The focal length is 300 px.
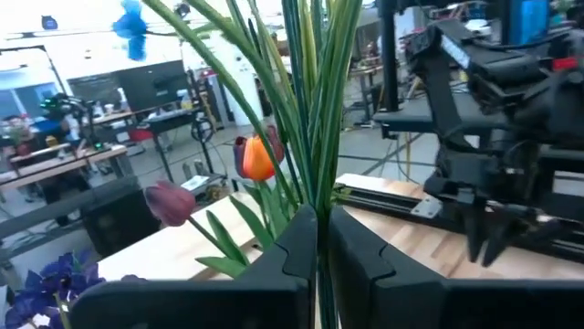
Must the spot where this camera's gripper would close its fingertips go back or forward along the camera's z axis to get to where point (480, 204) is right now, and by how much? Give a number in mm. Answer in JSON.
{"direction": "forward", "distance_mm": 272}

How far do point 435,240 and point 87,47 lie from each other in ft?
16.351

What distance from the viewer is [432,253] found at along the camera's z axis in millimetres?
568

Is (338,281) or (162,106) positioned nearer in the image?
(338,281)

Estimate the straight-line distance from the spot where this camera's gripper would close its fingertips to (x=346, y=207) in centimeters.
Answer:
70.0

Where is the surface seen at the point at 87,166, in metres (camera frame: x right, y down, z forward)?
(-1.861, -0.005, 2.626)

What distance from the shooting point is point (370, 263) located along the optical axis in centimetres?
6.4

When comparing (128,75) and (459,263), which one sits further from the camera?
(128,75)

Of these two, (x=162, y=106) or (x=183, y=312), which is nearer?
(x=183, y=312)

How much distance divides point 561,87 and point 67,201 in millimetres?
3096

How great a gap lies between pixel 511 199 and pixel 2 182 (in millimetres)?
3042

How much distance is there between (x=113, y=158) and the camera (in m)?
2.782

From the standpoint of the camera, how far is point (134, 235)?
2525 millimetres

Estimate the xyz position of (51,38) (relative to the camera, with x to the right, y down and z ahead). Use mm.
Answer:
(-3169, -1673, 3811)

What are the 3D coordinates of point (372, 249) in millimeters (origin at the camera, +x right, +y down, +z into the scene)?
(19, 20, 71)

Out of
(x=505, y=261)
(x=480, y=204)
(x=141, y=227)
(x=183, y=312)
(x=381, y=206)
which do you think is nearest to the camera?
(x=183, y=312)

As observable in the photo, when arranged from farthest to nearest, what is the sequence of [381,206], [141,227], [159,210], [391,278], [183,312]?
[141,227] → [381,206] → [159,210] → [391,278] → [183,312]

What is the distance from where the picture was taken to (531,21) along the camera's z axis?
697mm

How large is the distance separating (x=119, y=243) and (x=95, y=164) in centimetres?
82.6

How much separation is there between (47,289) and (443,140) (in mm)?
609

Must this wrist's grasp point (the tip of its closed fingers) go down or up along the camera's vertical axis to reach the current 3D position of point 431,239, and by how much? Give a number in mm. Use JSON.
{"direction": "down", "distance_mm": 130}

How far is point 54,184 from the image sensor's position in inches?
102.92

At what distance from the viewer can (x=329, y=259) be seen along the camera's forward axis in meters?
0.091

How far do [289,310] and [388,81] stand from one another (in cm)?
108.5

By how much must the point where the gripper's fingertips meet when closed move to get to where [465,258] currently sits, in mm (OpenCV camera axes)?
(304, 147, 427)

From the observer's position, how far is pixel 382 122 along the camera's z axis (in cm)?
107.0

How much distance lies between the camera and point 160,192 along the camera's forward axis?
0.862 feet
